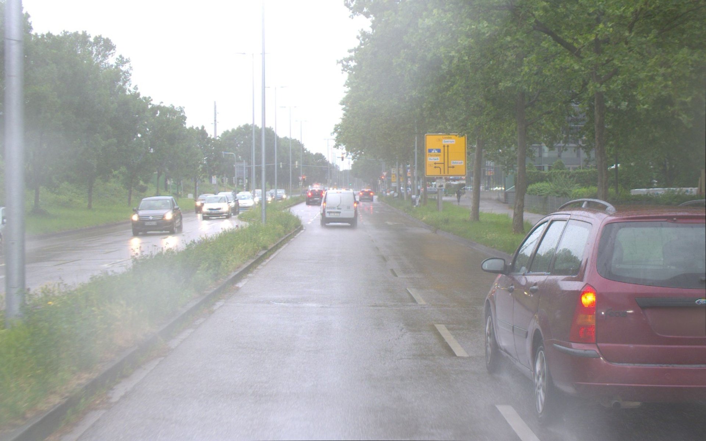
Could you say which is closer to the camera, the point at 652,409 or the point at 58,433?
the point at 652,409

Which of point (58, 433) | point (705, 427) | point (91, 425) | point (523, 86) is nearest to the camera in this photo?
point (705, 427)

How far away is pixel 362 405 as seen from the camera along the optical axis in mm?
9102

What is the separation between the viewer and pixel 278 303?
17320 millimetres

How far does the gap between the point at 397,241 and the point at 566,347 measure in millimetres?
71212

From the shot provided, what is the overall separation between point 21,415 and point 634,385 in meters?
3.59

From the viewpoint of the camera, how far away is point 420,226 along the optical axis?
79.1 meters

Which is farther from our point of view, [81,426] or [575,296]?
[81,426]

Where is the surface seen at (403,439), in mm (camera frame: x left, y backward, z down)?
(-336, -7952, 1402)

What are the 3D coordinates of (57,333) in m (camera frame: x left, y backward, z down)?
(2.11, -9.05, 0.84)

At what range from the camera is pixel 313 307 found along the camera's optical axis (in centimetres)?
1689

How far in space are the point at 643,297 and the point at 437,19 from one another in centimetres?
2037

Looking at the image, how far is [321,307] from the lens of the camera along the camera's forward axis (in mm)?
16968

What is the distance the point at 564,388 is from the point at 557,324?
2.42ft

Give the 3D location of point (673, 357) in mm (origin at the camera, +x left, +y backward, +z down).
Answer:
(-1802, -7023, 781)

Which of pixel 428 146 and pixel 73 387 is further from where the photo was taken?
pixel 428 146

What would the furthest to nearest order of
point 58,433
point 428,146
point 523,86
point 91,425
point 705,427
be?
1. point 428,146
2. point 523,86
3. point 91,425
4. point 58,433
5. point 705,427

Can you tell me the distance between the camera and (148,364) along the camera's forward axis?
1104 centimetres

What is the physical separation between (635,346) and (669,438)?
923 millimetres

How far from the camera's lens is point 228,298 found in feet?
58.4

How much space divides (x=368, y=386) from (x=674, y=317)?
3.53m

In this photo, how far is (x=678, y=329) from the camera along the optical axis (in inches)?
275

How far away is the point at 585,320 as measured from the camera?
7.14 m
